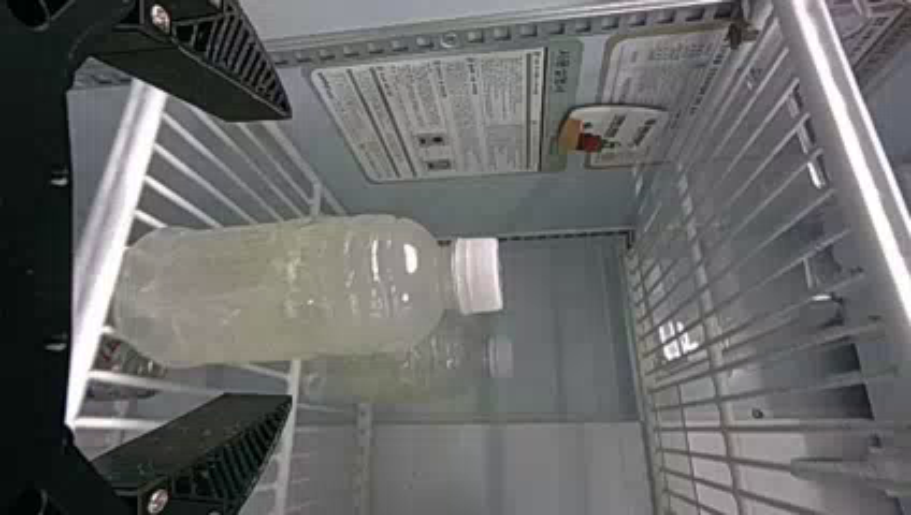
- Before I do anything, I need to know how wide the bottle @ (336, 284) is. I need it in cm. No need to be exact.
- Around 6 cm
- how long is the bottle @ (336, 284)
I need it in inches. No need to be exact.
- Around 6 in
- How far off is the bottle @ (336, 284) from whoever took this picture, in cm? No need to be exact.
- Around 18 cm
